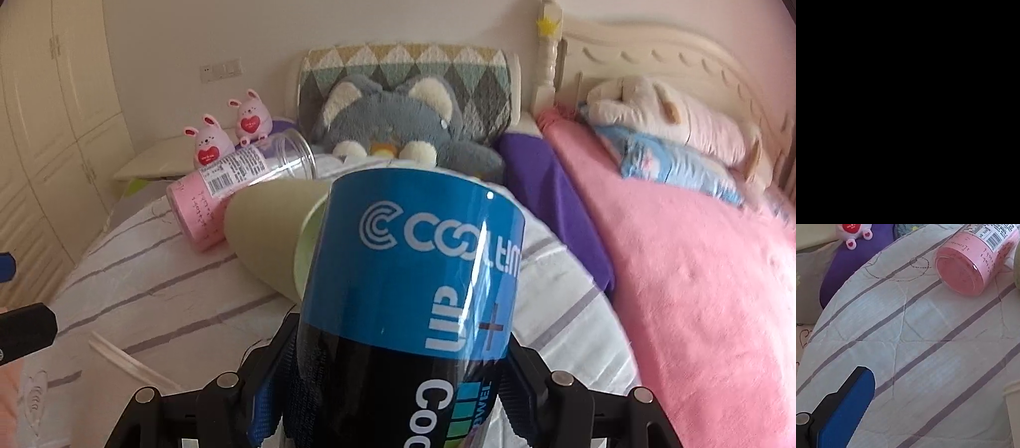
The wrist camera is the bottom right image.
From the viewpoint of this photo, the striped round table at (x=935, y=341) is 10in away.
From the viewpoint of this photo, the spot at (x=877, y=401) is 9in away.
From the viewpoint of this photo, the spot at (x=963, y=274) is 9in away.
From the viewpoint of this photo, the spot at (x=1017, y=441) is 6in away.
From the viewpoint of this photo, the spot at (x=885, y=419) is 9in away.
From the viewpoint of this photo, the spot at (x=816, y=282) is 35in away.
